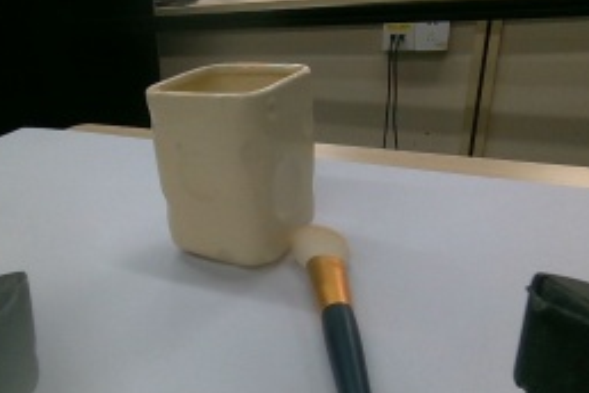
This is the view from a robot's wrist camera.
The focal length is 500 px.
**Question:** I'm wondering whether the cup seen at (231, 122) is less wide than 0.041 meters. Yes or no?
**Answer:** no

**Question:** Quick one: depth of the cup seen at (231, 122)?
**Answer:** About 260 millimeters.

